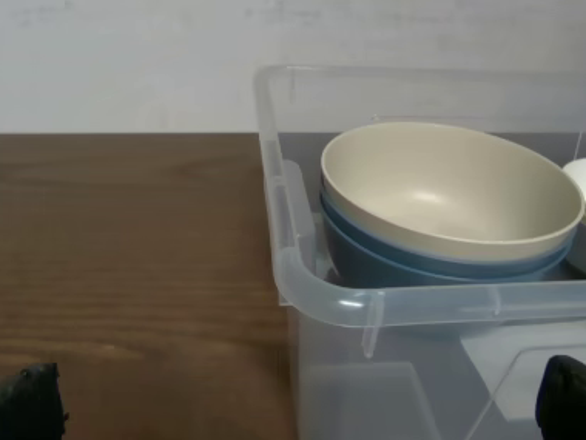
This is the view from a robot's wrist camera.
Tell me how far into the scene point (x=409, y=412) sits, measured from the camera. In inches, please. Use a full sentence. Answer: The depth of point (x=409, y=412) is 8.7 inches.
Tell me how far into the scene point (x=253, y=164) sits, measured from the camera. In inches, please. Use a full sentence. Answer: The depth of point (x=253, y=164) is 21.3 inches.
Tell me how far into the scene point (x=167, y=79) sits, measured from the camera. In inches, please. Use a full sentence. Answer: The depth of point (x=167, y=79) is 22.3 inches.
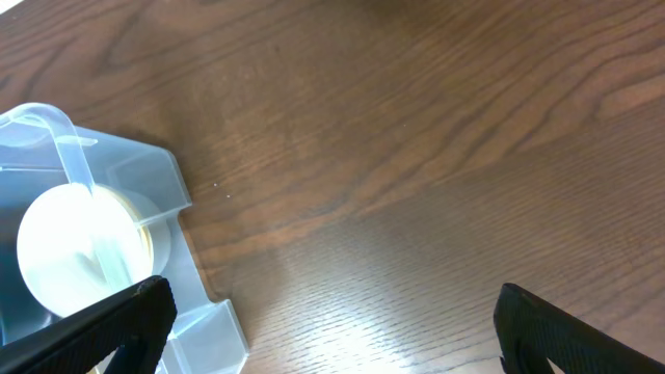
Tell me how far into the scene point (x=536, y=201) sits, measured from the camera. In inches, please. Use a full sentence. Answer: The depth of point (x=536, y=201) is 11.4 inches.
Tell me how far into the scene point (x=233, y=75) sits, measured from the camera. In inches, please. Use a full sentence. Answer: The depth of point (x=233, y=75) is 12.9 inches.
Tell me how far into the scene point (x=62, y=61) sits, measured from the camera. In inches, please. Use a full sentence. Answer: The depth of point (x=62, y=61) is 14.1 inches.
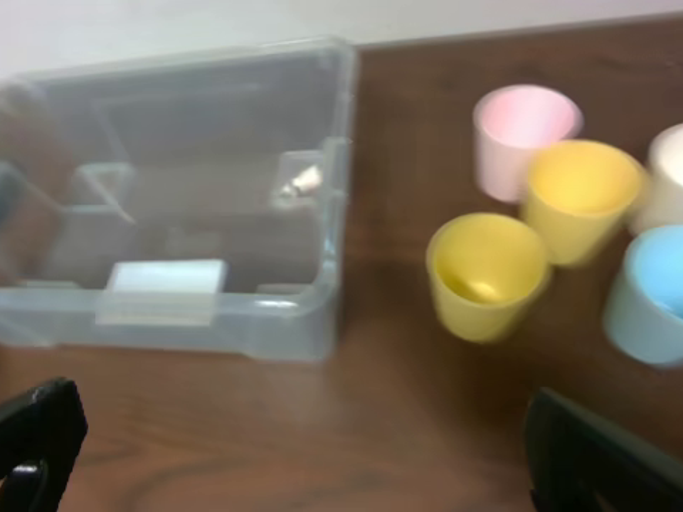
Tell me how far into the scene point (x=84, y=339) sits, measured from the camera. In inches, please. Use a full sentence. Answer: The depth of point (x=84, y=339) is 15.5 inches.
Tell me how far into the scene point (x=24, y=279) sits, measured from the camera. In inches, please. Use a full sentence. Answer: The depth of point (x=24, y=279) is 18.1 inches.
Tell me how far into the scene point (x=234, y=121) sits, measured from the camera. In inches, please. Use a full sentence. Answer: The depth of point (x=234, y=121) is 19.1 inches.
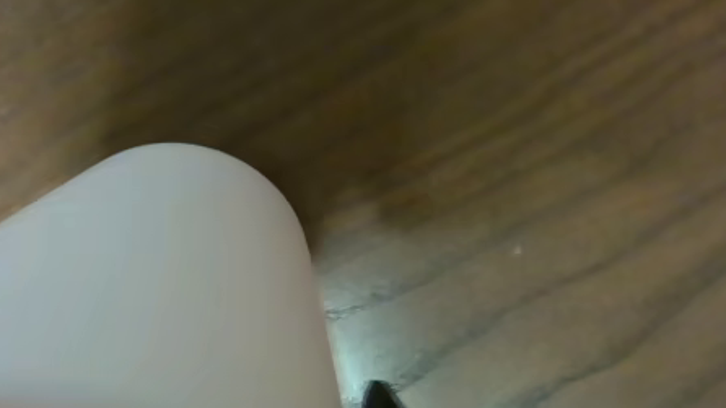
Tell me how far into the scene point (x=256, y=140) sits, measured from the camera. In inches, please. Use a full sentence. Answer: The depth of point (x=256, y=140) is 5.0 inches.
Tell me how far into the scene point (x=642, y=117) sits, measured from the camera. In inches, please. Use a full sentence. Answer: The depth of point (x=642, y=117) is 5.0 inches.
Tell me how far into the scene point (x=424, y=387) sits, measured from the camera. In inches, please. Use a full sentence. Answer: The depth of point (x=424, y=387) is 5.5 inches.
